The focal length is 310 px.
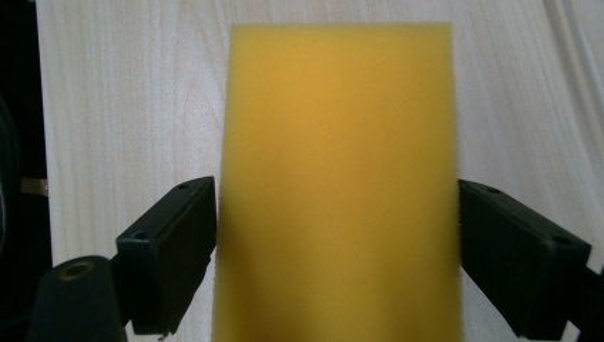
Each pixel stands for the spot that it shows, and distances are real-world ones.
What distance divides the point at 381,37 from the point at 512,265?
0.202 feet

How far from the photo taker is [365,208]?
74 millimetres

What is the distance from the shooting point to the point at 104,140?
0.132 m

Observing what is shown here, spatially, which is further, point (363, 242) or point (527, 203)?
point (527, 203)

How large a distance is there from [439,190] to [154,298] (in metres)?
0.069

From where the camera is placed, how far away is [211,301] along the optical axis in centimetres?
12.2

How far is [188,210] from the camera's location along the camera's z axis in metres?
0.075

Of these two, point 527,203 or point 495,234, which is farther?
point 527,203

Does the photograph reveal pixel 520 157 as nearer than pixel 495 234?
No

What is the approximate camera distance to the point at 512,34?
126mm

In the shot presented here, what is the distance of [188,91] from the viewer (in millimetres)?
133

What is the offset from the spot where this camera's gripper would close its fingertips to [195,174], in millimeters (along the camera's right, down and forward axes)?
(-52, -5, 15)

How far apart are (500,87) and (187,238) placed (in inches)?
5.05

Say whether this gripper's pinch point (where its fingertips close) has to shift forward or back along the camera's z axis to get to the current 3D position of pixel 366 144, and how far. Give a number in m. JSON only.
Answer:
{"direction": "back", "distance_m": 0.037}

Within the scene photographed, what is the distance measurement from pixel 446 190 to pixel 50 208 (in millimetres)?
151

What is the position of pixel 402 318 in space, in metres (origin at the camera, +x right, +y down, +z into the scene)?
(0.023, 0.034, 0.072)

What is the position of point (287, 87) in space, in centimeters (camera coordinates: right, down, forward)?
(-0.4, -2.0, 7.6)

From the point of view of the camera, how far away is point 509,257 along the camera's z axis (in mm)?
69

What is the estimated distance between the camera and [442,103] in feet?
0.254

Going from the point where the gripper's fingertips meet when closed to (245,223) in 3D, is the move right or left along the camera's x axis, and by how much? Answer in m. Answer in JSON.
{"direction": "left", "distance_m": 0.022}

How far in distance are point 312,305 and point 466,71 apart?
4.33 inches

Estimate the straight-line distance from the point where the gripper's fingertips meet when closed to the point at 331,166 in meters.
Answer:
0.038

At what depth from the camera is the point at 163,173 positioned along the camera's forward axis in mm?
129

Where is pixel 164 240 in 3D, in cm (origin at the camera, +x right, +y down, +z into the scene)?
(-2.9, 1.4, 6.4)
